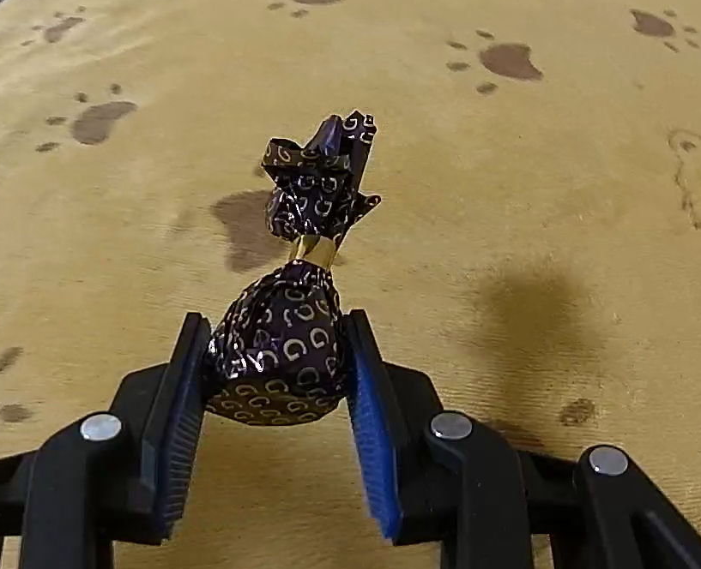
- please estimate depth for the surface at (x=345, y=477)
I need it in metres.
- Roughly 0.153 metres.
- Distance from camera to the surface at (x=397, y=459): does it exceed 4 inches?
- No.
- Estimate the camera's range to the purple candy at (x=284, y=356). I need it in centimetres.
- Roughly 10.6 centimetres.
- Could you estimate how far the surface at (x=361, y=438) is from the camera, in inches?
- Roughly 3.9 inches.
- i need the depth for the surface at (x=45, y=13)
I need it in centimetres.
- Roughly 38.4 centimetres.
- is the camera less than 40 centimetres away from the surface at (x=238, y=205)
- Yes.
